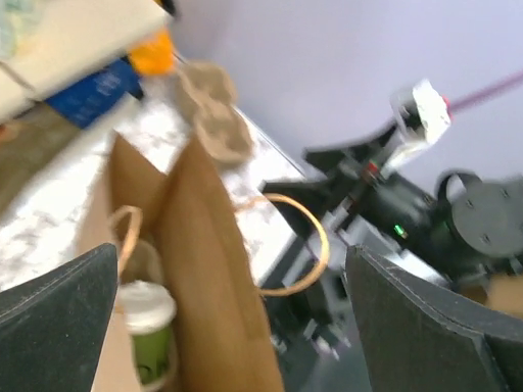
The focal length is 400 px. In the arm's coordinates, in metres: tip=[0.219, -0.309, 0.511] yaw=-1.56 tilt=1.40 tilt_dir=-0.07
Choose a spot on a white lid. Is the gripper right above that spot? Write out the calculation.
White lid: pixel (149, 305)
Going straight down, the gripper lands at: (130, 336)
Error right in the image ≈ 0.050 m
Error up in the image ≈ 0.070 m
Image right, in the arm's axes = (cos(yaw), sin(yaw)) = (cos(-1.56), sin(-1.56)) = (0.011, -1.000)
Image up, in the arm's axes = (-sin(yaw), cos(yaw)) = (1.000, 0.011)
Move = error right × image right + error up × image up = 0.050 × (0.011, -1.000) + 0.070 × (1.000, 0.011) = (0.071, -0.049) m
Goal = tip + move = (0.219, -0.309) + (0.071, -0.049) = (0.290, -0.358) m
Distance to move = √(0.071² + (-0.049)²) = 0.086 m
Lined up (within 0.02 m)? 0.086 ≥ 0.02, so no
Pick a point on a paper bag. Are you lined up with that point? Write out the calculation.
Paper bag: pixel (229, 374)
Going straight down, the gripper lands at: (130, 336)
Error right in the image ≈ 0.130 m
Error up in the image ≈ -0.010 m
Image right, in the arm's axes = (cos(yaw), sin(yaw)) = (cos(-1.56), sin(-1.56)) = (0.011, -1.000)
Image up, in the arm's axes = (-sin(yaw), cos(yaw)) = (1.000, 0.011)
Move = error right × image right + error up × image up = 0.130 × (0.011, -1.000) + (-0.010) × (1.000, 0.011) = (-0.009, -0.130) m
Goal = tip + move = (0.219, -0.309) + (-0.009, -0.130) = (0.210, -0.439) m
Distance to move = √((-0.009)² + (-0.130)²) = 0.130 m
Lined up (within 0.02 m)? 0.130 ≥ 0.02, so no
